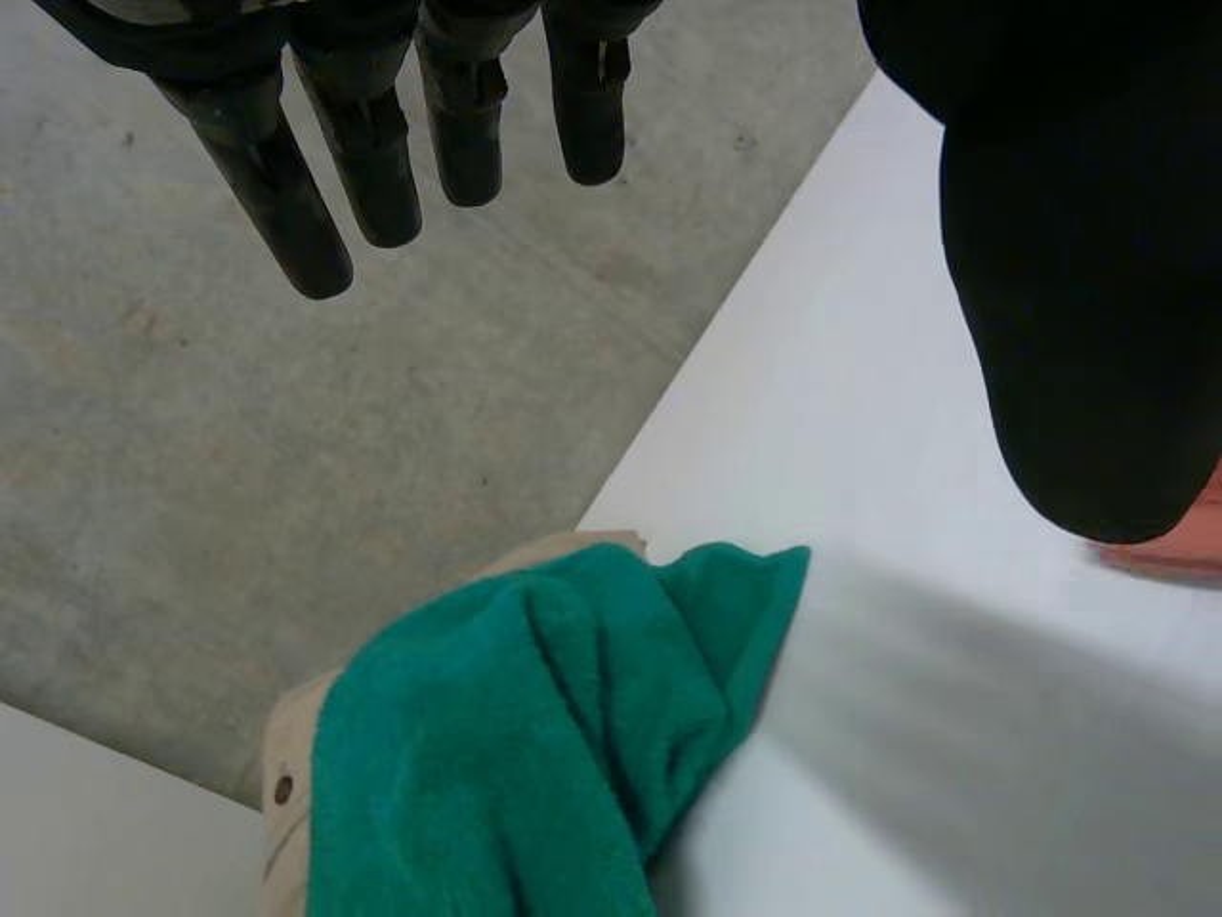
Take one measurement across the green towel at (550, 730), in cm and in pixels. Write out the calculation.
Actual size ≈ 21.5 cm
Edges: (317, 730), (747, 730)
Size in the image = 747 - 317 = 430 px
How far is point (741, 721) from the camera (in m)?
0.342
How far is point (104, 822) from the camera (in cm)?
58.2
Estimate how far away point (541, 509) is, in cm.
72.7
